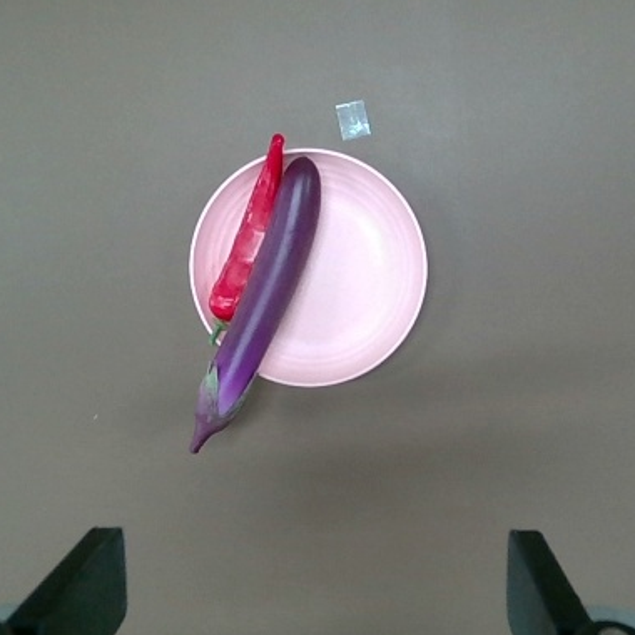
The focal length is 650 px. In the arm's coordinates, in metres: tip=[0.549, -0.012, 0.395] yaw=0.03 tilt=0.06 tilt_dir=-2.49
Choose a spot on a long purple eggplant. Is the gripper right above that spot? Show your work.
Long purple eggplant: at (293, 224)
Where the gripper would land: (371, 315)
Gap right in the picture ≈ -0.059 m
Gap up in the picture ≈ 0.078 m
Picture right, in the arm's axes = (cos(yaw), sin(yaw)) = (cos(0.03), sin(0.03)) = (1.000, 0.030)
Picture up, in the arm's axes = (-sin(yaw), cos(yaw)) = (-0.030, 1.000)
Move = gap right × picture right + gap up × picture up = -0.059 × (1.000, 0.030) + 0.078 × (-0.030, 1.000) = (-0.061, 0.076) m
Target = tip + move = (0.549, -0.012) + (-0.061, 0.076) = (0.488, 0.064) m
Distance to move = √((-0.061)² + 0.076²) = 0.097 m
Lined up (within 0.02 m)? 0.097 ≥ 0.02, so no
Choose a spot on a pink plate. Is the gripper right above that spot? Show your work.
Pink plate: at (351, 313)
Where the gripper would land: (371, 315)
Gap right in the picture ≈ -0.017 m
Gap up in the picture ≈ 0.002 m
Picture right, in the arm's axes = (cos(yaw), sin(yaw)) = (cos(0.03), sin(0.03)) = (1.000, 0.030)
Picture up, in the arm's axes = (-sin(yaw), cos(yaw)) = (-0.030, 1.000)
Move = gap right × picture right + gap up × picture up = -0.017 × (1.000, 0.030) + 0.002 × (-0.030, 1.000) = (-0.017, 0.001) m
Target = tip + move = (0.549, -0.012) + (-0.017, 0.001) = (0.532, -0.011) m
Distance to move = √((-0.017)² + 0.001²) = 0.017 m
Lined up (within 0.02 m)? 0.017 < 0.02, so yes
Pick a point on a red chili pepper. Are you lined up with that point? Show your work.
Red chili pepper: at (226, 293)
Where the gripper would land: (371, 315)
Gap right in the picture ≈ -0.118 m
Gap up in the picture ≈ 0.023 m
Picture right, in the arm's axes = (cos(yaw), sin(yaw)) = (cos(0.03), sin(0.03)) = (1.000, 0.030)
Picture up, in the arm's axes = (-sin(yaw), cos(yaw)) = (-0.030, 1.000)
Move = gap right × picture right + gap up × picture up = -0.118 × (1.000, 0.030) + 0.023 × (-0.030, 1.000) = (-0.119, 0.019) m
Target = tip + move = (0.549, -0.012) + (-0.119, 0.019) = (0.430, 0.007) m
Distance to move = √((-0.119)² + 0.019²) = 0.121 m
Lined up (within 0.02 m)? 0.121 ≥ 0.02, so no
